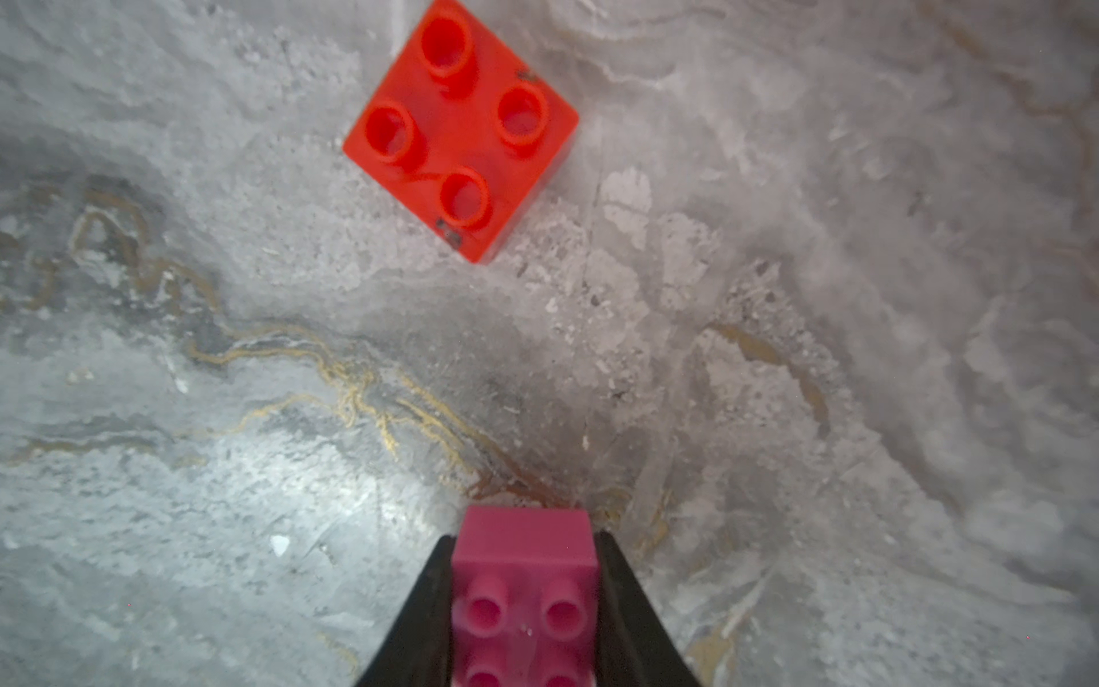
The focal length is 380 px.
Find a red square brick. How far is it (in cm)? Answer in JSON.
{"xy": [462, 127], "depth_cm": 7.1}
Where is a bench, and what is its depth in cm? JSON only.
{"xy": [238, 476], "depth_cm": 10.3}
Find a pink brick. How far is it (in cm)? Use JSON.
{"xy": [522, 571], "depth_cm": 7.4}
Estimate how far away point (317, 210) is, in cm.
9.3
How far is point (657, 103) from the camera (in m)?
0.087
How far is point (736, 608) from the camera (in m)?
0.104
